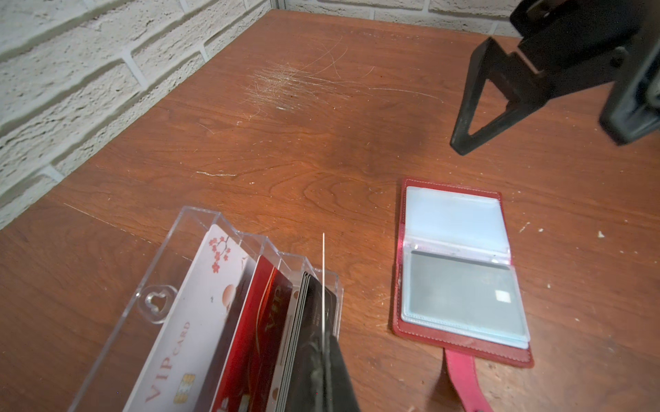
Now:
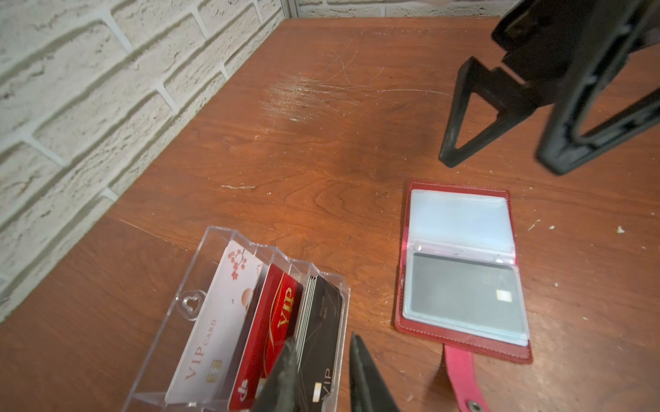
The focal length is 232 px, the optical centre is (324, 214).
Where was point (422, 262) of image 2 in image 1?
[420, 261]
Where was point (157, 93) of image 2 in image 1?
[122, 62]
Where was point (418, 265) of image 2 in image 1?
[415, 263]
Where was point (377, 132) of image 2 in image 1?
[369, 128]
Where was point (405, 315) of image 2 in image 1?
[404, 317]
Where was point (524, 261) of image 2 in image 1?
[518, 262]
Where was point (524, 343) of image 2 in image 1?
[524, 346]
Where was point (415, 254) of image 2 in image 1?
[412, 252]
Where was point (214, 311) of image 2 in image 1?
[188, 311]
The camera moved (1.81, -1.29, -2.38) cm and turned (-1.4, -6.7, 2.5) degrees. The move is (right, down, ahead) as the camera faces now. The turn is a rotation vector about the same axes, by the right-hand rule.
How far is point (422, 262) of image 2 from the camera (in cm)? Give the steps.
In image 1: (420, 261)
Lens distortion: small
Corrected for the turn = (420, 261) rotated by (1.4, 6.7, -2.5) degrees = (455, 253)
Parallax in x = 455 - 422 = 33 px
Pixels from centre = 455 - 324 = 131 px
Depth = (focal length · move right - pixels from centre · move ahead) / parallax = (232 · 1.81 - 131 · (-2.38)) / 33 = (419.92 - (-311.78)) / 33 = 731.7 / 33 = 22.2 cm
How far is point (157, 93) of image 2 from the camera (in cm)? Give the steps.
In image 1: (122, 62)
Lens distortion: small, but non-square pixels can throw off triangulation
Depth by eye ≈ 38.3 cm
